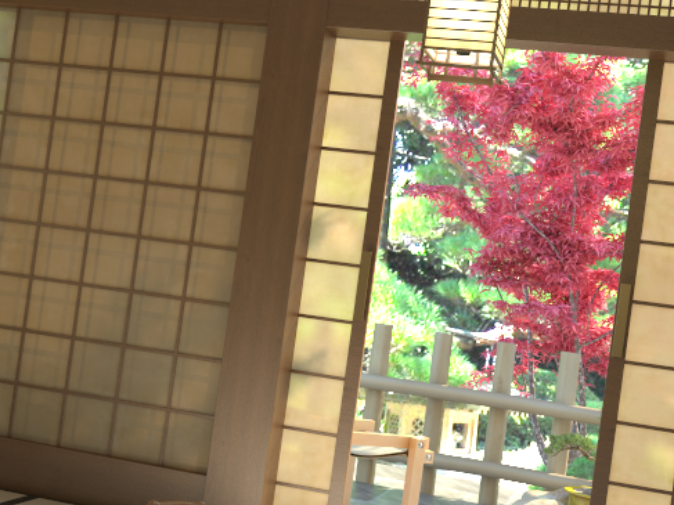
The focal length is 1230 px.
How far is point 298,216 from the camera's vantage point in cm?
527

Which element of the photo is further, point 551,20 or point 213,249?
point 213,249

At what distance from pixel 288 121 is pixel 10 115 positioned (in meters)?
1.40

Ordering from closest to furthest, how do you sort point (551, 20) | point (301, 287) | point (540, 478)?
point (551, 20) → point (301, 287) → point (540, 478)

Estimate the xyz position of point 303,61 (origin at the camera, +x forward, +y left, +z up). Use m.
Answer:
(5.30, 0.14, 0.82)

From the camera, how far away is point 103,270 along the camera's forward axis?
5.57 metres

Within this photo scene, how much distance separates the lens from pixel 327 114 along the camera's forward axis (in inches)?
215

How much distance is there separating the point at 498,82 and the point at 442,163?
25.0 feet

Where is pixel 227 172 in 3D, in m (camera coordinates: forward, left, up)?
(5.45, 0.49, 0.36)

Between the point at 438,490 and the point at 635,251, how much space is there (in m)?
4.00

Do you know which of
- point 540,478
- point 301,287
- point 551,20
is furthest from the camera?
point 540,478

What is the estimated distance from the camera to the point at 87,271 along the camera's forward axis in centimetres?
559

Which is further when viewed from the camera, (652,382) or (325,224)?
(325,224)

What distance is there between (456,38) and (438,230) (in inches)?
305

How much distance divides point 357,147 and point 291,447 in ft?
4.46

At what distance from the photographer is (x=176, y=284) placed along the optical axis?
5.48 m

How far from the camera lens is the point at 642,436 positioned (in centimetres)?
507

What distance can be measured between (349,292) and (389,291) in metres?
6.00

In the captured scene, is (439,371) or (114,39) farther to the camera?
(439,371)

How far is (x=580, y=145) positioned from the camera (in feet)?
25.6

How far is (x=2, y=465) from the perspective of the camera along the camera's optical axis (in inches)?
220

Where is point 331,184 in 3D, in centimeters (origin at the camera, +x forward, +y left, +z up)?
(545, 3, 30)

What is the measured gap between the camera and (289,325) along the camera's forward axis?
533cm
